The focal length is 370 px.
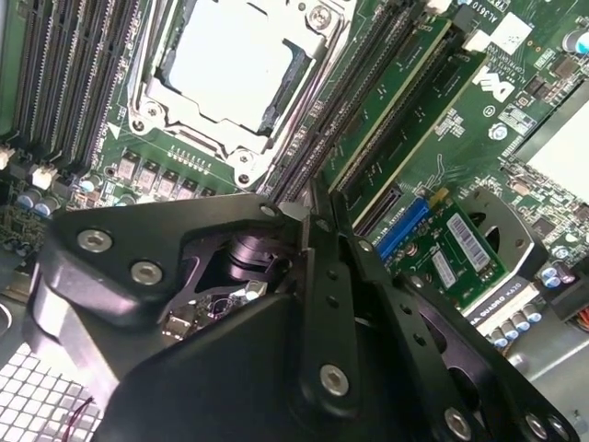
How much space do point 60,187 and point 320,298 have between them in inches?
5.94

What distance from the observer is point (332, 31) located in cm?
14.7

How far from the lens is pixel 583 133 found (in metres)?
0.159

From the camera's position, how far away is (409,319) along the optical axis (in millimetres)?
92

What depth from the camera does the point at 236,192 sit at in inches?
7.60

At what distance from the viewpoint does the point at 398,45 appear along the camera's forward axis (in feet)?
0.493

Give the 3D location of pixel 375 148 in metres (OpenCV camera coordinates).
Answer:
(0.039, -0.033, 0.173)

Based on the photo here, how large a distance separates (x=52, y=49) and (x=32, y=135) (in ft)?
0.148

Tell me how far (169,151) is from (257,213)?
91mm

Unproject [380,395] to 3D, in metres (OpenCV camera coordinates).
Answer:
(0.018, 0.036, 0.074)

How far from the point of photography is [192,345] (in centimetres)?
6.7

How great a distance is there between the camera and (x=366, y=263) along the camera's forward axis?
0.118m

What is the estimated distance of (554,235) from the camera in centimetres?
20.0

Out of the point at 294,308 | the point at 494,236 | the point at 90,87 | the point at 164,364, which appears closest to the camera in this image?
the point at 164,364

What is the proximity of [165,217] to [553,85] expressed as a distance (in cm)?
17.2

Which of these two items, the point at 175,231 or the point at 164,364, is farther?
the point at 175,231

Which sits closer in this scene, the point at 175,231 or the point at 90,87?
the point at 175,231

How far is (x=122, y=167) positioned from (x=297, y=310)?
0.446ft

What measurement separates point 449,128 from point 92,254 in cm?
15.9

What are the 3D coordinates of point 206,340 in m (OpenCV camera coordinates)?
(-0.016, 0.023, 0.069)

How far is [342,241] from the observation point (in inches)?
5.01

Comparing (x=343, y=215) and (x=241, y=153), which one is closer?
(x=343, y=215)

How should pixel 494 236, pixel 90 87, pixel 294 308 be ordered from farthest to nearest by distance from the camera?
pixel 90 87, pixel 494 236, pixel 294 308
